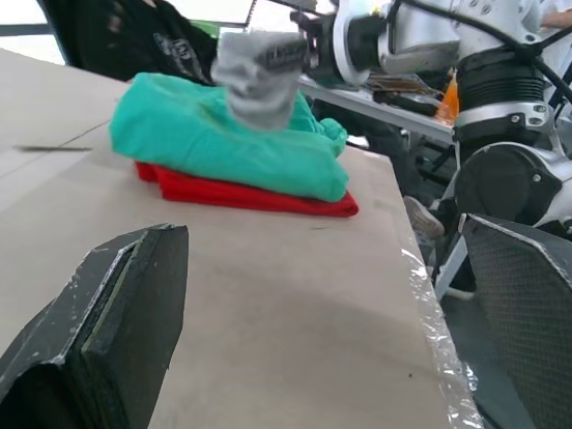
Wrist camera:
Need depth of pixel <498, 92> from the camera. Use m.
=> 0.297
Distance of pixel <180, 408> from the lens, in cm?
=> 20.5
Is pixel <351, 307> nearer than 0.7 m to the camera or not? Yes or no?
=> Yes
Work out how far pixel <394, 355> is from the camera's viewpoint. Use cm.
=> 27.3
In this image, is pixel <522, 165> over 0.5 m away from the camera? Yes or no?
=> No
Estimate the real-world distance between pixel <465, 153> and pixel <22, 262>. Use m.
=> 0.339
